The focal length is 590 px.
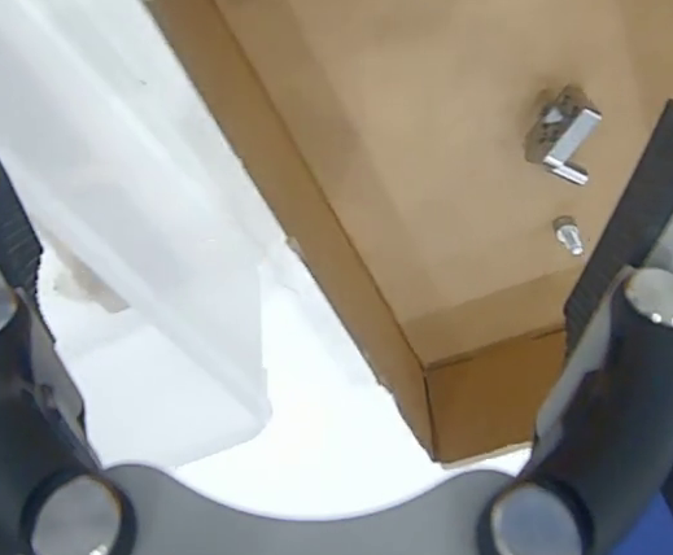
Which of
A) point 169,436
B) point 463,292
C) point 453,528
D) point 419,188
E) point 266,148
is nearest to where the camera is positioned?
point 453,528

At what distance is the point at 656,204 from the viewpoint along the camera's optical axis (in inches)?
3.51

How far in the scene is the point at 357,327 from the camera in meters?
0.329

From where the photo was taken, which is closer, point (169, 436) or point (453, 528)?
point (453, 528)

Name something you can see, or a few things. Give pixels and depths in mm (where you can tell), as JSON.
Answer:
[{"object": "tiny bolt", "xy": [568, 235], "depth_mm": 367}, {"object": "small metal bracket", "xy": [564, 134], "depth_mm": 301}, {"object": "clear plastic tray", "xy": [175, 283]}]

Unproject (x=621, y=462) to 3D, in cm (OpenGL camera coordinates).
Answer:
(3.1, -1.8, -7.4)

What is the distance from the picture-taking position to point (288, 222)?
0.917ft

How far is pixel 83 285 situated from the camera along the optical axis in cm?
39.9

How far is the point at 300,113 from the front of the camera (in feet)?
0.976

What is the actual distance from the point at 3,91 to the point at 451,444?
33.5 cm

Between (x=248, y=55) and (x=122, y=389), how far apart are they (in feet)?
0.959

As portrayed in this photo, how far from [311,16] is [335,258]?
0.131 meters

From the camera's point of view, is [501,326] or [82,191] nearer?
[82,191]

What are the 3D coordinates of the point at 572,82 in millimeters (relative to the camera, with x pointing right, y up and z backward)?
(128, 105, -298)

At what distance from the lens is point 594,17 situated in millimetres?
272

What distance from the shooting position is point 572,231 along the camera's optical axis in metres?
0.365

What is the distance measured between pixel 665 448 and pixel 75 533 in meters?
0.063

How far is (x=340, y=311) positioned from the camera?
0.313 m
